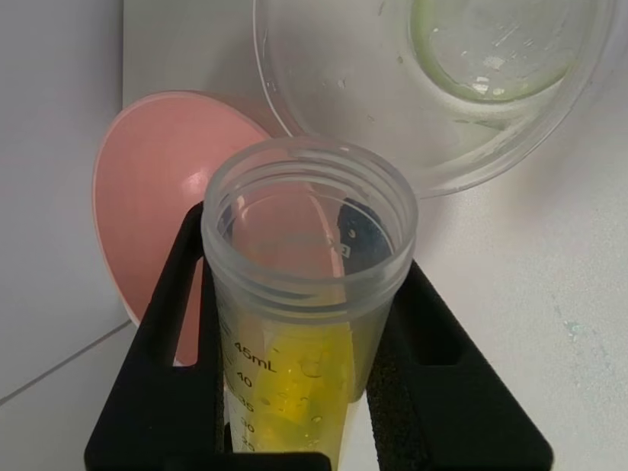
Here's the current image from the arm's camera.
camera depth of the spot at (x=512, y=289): 9.6 in
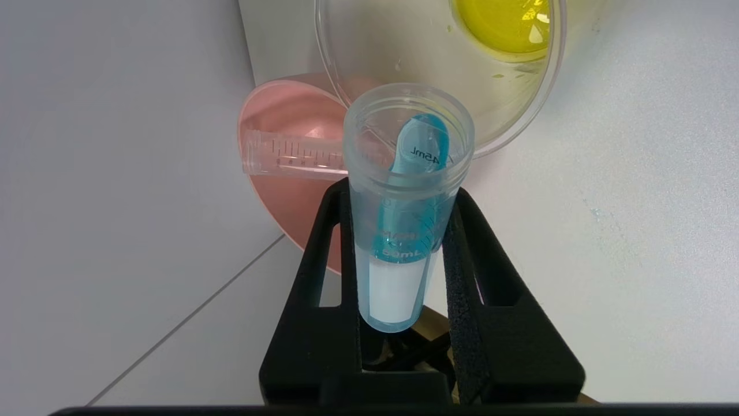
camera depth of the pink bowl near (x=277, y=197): 11.6 in
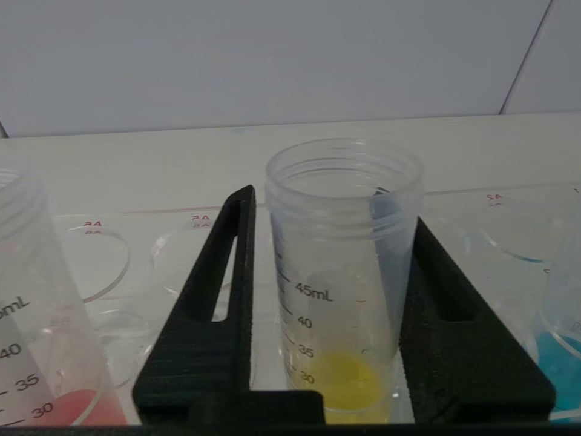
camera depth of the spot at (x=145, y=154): 13.9 in
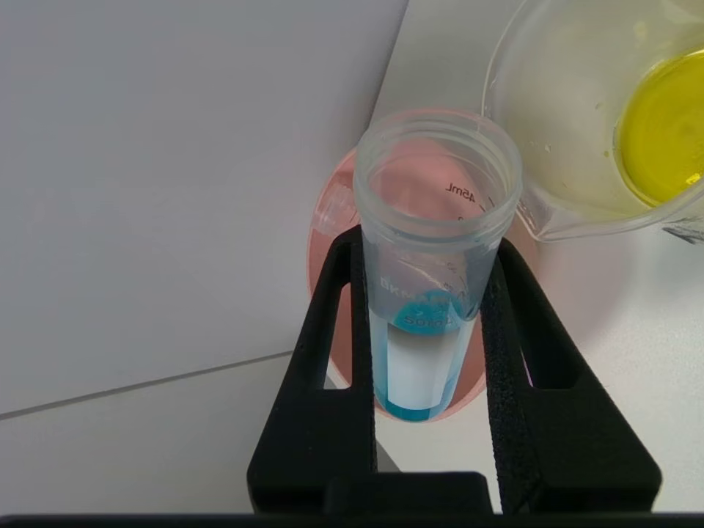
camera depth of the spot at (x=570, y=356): 3.2 in
